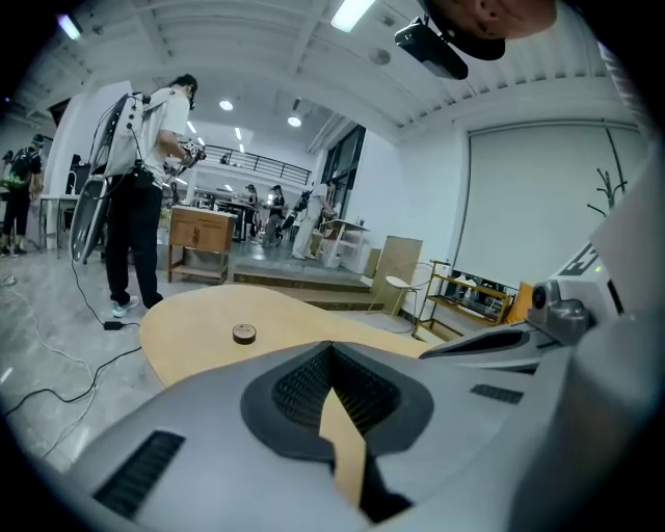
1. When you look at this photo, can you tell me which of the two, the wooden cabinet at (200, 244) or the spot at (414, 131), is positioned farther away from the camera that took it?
spot at (414, 131)
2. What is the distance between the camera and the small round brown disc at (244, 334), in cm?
31.9
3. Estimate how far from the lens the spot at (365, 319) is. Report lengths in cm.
161.0
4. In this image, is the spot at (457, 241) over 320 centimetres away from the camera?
nope
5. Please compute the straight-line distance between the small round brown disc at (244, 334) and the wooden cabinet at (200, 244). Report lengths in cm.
141.8
